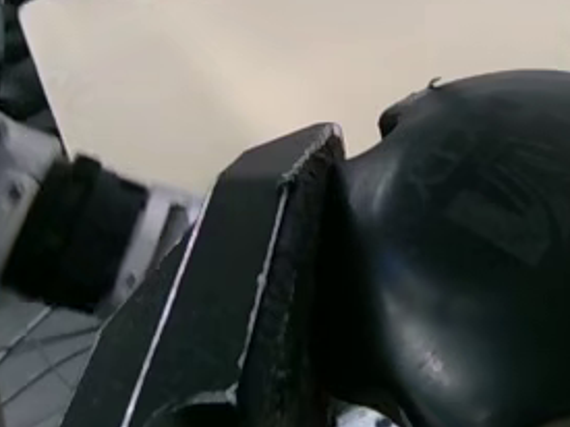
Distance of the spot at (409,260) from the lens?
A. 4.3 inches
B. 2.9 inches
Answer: B. 2.9 inches
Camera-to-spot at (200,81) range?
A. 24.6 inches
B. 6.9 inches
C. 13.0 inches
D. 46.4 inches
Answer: A. 24.6 inches
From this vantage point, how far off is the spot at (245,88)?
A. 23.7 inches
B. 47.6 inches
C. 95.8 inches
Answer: A. 23.7 inches
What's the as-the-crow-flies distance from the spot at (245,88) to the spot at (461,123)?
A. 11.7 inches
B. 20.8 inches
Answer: B. 20.8 inches
